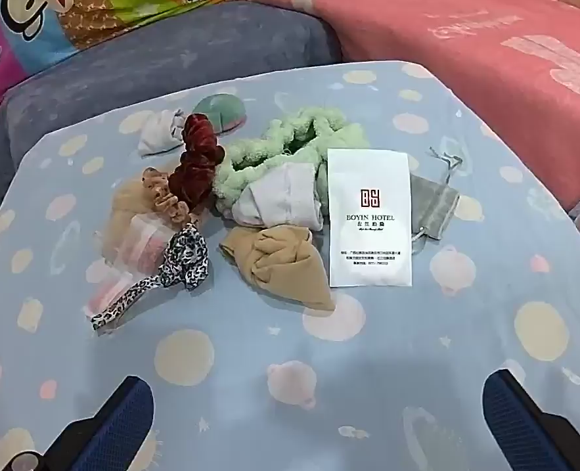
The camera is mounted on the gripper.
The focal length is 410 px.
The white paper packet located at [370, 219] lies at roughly 32 cm from the camera.
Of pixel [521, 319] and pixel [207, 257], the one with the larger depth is pixel [207, 257].
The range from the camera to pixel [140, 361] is 29 cm.
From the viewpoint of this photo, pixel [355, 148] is 36 cm away.
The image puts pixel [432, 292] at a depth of 31 cm.
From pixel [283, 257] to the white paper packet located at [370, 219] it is 8 cm.
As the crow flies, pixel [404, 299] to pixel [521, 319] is 10 cm.
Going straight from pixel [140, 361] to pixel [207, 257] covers 11 cm.
